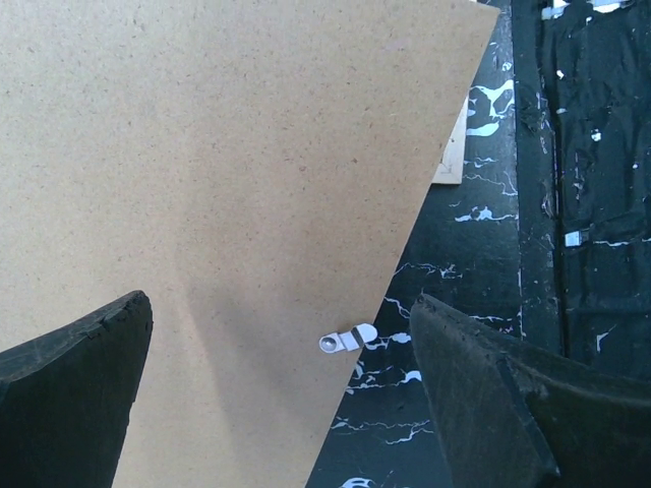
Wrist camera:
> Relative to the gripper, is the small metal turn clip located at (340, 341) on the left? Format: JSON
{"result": false}
